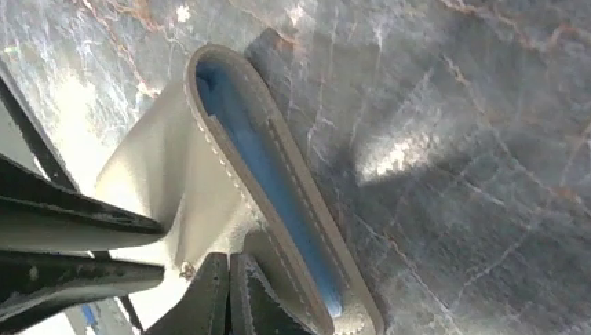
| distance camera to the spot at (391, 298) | 13.4 centimetres |
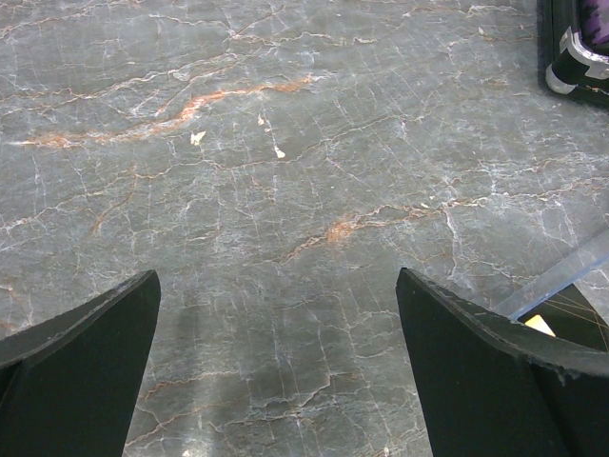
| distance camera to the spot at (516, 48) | 29.3 centimetres |
